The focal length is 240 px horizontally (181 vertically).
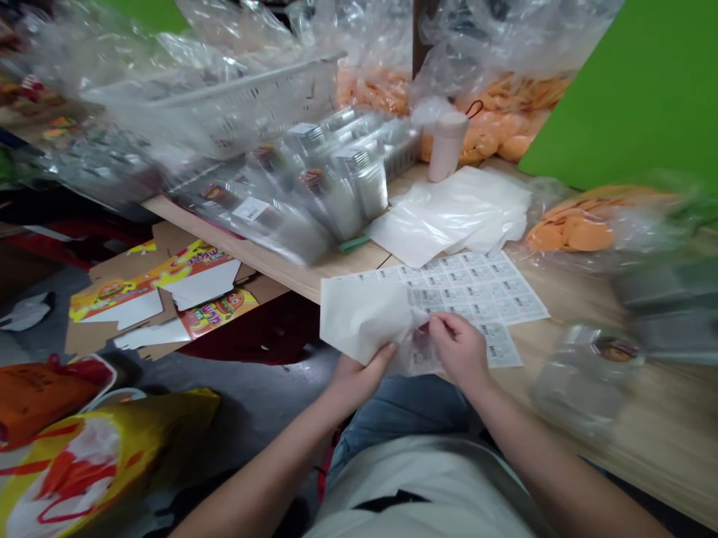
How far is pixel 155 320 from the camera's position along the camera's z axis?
56.8 centimetres

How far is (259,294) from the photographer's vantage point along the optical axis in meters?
0.571

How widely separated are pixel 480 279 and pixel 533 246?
0.132 metres

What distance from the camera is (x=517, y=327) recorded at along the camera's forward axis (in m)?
0.344

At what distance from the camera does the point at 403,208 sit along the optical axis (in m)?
0.484

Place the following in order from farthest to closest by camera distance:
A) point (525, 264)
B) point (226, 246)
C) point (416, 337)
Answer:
point (226, 246) > point (525, 264) > point (416, 337)

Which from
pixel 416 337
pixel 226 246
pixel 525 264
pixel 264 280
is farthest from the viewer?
pixel 264 280

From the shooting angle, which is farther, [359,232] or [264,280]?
[264,280]

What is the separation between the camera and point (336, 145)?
493mm

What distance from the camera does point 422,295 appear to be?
38.3 cm

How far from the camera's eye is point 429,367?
0.335 m

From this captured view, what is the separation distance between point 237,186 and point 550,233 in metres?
0.505

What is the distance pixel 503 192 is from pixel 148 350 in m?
0.868

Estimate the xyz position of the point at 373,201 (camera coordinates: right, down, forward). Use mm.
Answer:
(31, -181, 467)

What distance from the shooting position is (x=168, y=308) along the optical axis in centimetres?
57.2

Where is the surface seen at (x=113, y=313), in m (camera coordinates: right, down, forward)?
(-0.566, 0.135, 0.597)

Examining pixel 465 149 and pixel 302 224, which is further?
pixel 465 149

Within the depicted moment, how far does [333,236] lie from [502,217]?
32.3 centimetres

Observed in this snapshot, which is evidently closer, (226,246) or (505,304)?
(505,304)

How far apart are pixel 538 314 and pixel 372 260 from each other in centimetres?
29.8

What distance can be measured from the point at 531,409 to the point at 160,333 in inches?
28.29

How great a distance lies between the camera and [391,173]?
0.527m

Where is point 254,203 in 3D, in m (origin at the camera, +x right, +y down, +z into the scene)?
(-0.133, -0.113, 0.315)
